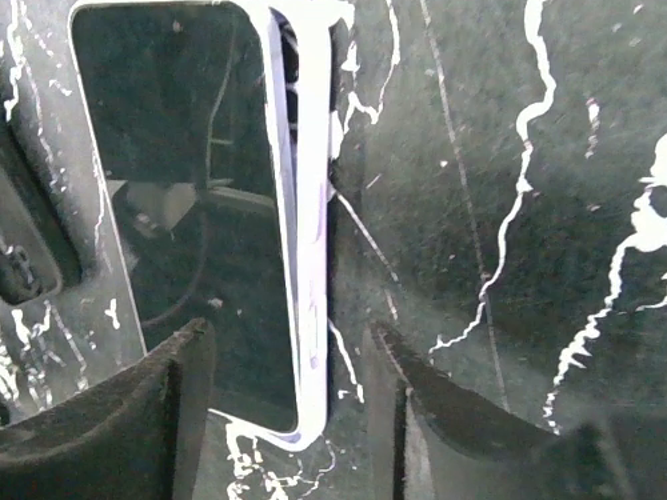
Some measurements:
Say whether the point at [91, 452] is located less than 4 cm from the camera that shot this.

No

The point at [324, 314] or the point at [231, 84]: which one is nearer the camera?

The point at [231, 84]

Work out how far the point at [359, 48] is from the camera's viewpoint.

15.0 cm

